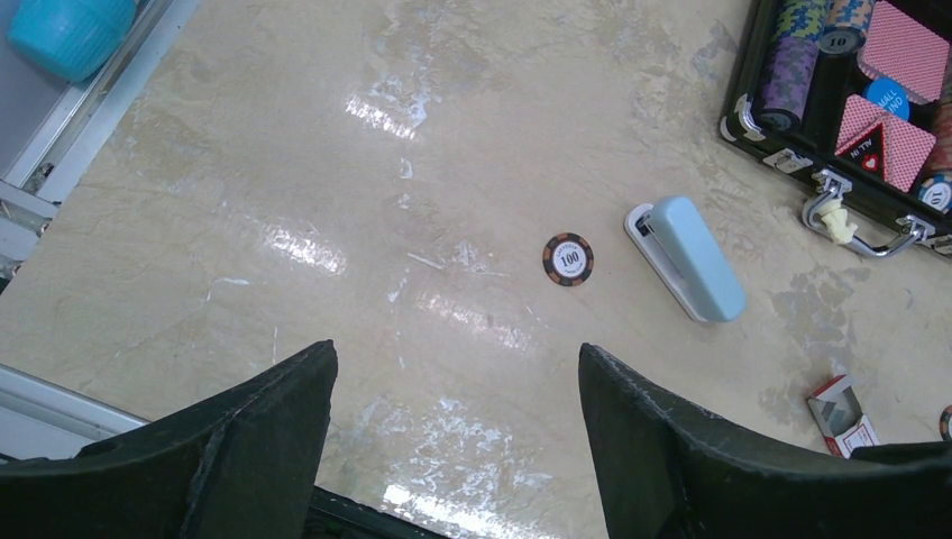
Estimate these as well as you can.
<question>Sideways, where's the light blue stapler compared to the fingertips?</question>
<answer>right: 13.5 cm</answer>
<question>Sideways, where's the red-and-white box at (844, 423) compared to the fingertips?</question>
<answer>right: 31.3 cm</answer>
<question>Sideways, where's the poker chip at (566, 253) compared to the fingertips?</question>
<answer>right: 7.0 cm</answer>
